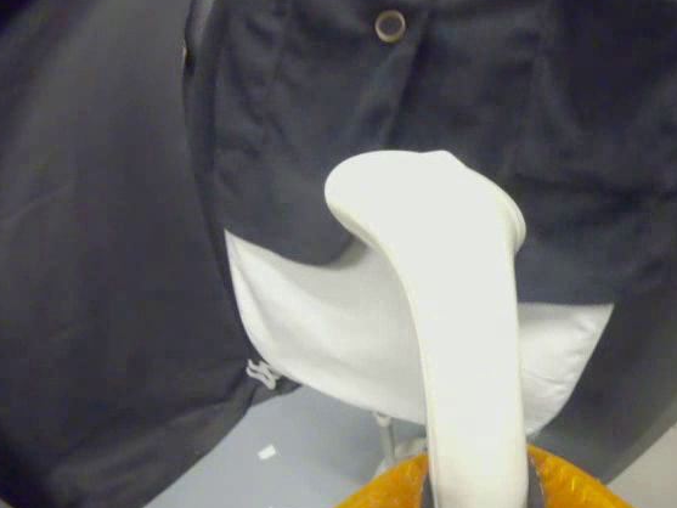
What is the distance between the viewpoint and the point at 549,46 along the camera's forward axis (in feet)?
0.548

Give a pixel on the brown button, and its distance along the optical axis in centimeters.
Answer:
[389,26], 19.7 centimeters

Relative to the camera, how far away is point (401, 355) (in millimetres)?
291

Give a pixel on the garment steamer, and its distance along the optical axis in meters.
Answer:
[458,338], 0.110 meters

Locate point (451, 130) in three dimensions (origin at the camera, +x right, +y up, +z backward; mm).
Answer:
(60, 84, -214)

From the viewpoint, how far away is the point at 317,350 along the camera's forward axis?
0.341 m

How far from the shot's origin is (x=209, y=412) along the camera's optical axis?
121.0 centimetres

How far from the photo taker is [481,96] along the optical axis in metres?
0.199

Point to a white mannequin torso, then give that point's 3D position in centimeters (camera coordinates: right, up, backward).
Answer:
(343, 328), at (0.2, -6.7, -30.9)

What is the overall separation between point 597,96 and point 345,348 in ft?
0.916

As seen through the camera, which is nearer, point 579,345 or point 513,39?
point 513,39

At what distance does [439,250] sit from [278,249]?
0.617 ft

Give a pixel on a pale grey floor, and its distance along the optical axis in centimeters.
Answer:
(305,455), 108.7 centimeters

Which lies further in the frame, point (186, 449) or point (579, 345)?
point (186, 449)

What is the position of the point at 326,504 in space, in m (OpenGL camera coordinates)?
(-0.113, -0.795, -0.910)

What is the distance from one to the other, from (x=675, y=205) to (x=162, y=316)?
44.30 inches

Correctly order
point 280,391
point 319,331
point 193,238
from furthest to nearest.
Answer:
point 280,391
point 193,238
point 319,331

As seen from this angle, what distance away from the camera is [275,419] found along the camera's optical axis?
1235 millimetres

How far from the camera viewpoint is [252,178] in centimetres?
28.5

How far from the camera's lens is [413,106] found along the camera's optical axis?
0.216m

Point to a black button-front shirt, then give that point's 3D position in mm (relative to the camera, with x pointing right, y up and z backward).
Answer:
[501, 60], at (79, 131, -184)

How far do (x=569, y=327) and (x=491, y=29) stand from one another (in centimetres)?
24.1
